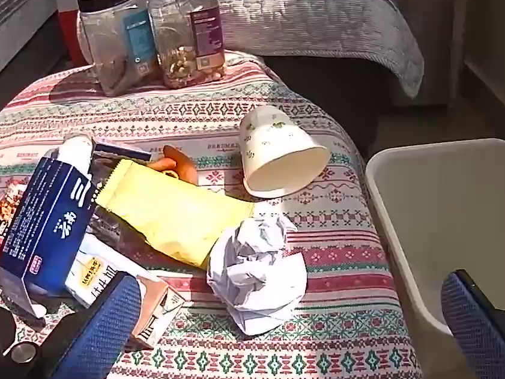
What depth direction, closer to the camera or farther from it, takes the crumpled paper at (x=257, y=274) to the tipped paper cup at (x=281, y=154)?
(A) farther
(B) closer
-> A
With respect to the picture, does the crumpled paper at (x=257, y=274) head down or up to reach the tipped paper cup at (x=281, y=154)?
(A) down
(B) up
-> B
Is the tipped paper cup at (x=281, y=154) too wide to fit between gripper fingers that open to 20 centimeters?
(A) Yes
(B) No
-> B
